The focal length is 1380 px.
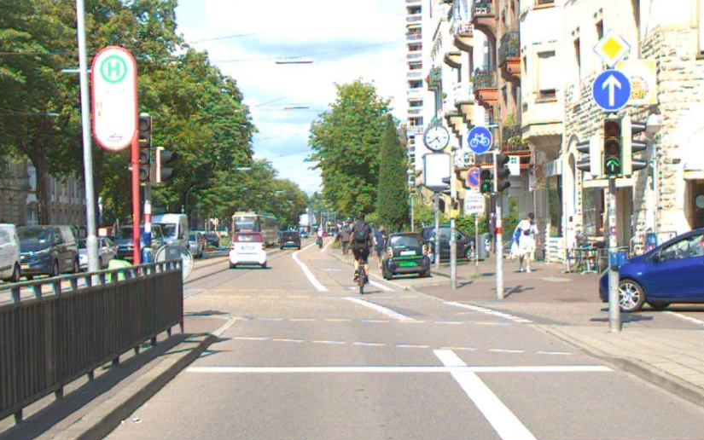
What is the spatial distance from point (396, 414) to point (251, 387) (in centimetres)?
237

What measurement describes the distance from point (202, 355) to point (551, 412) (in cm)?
634

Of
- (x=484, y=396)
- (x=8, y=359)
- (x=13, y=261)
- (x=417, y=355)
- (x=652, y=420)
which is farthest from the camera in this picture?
(x=13, y=261)

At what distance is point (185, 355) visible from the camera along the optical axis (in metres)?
15.5

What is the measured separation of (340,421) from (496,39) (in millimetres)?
59631

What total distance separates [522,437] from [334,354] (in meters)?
6.90

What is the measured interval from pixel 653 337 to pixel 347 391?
23.2 ft

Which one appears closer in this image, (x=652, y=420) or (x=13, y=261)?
(x=652, y=420)

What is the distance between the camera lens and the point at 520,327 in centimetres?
2148

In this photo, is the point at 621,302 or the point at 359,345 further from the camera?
the point at 621,302

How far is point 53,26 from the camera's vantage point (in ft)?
189

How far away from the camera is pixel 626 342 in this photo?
59.9 ft

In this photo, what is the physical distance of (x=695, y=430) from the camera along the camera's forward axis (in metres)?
10.5

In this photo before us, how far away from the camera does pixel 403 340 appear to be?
19.0 metres

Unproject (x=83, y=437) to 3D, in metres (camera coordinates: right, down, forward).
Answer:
(-1.83, 1.41, 9.39)

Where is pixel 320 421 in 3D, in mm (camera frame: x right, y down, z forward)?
(-251, 1517, 10873)

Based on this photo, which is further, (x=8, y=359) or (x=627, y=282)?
(x=627, y=282)

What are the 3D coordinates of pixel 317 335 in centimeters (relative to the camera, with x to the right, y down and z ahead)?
(-49, 158, 1982)

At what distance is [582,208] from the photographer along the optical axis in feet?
145

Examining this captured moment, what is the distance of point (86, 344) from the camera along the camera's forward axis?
12.2m

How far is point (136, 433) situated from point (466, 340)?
377 inches

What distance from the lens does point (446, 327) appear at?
2177 centimetres

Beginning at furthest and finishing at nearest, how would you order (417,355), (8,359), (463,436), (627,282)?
1. (627,282)
2. (417,355)
3. (463,436)
4. (8,359)
